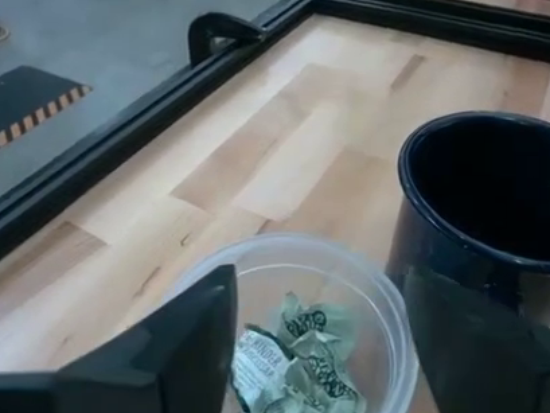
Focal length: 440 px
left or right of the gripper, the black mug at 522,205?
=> right
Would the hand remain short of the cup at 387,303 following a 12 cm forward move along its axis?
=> No
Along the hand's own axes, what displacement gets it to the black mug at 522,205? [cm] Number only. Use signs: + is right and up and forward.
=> 12.5, -2.7, 13.5
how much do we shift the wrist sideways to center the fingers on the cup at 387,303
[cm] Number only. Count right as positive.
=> 3.7
